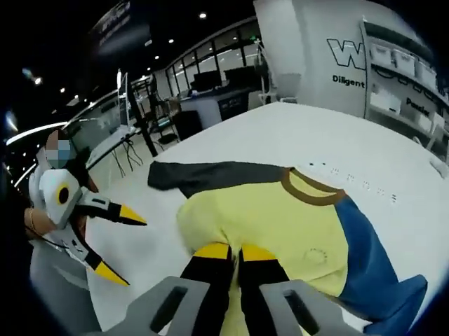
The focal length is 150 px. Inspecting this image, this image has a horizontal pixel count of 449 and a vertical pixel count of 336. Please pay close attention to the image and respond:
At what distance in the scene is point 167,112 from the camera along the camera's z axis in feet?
13.805

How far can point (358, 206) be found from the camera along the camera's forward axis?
19.6cm

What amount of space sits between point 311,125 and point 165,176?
1.811 feet

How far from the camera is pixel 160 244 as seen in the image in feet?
0.725

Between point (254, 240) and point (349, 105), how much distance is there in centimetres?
246.7

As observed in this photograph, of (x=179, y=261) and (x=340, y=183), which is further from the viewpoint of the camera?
(x=340, y=183)

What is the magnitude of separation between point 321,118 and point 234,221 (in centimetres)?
63.4

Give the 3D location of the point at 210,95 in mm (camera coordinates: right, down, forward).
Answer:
(-339, -1201, 1977)

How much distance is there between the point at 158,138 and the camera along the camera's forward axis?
129.38 inches

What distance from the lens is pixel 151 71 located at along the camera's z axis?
157.46 inches

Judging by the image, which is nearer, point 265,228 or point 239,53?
point 265,228

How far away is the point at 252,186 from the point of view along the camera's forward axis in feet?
0.960

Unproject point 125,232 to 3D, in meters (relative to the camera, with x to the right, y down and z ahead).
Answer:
(-0.241, 0.127, 0.250)

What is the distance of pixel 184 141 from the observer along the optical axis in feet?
1.901

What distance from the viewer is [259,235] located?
0.205 metres

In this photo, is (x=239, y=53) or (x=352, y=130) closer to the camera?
(x=352, y=130)

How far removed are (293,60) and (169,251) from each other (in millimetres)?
2442
